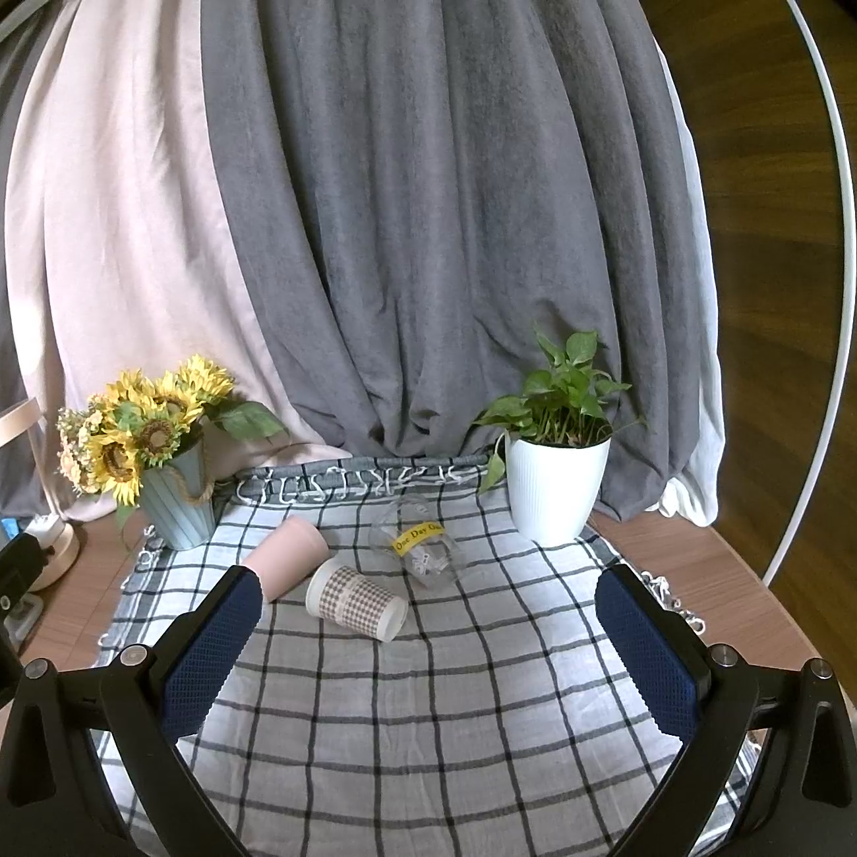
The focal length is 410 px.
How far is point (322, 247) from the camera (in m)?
0.506
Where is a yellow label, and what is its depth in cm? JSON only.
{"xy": [427, 528], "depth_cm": 48.0}
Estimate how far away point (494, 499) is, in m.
0.649
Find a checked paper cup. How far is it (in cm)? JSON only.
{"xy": [343, 596], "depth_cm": 40.2}
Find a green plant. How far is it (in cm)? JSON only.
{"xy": [559, 409], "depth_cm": 49.4}
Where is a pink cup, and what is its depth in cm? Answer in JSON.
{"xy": [291, 552], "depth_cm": 47.5}
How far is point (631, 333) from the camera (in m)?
0.481
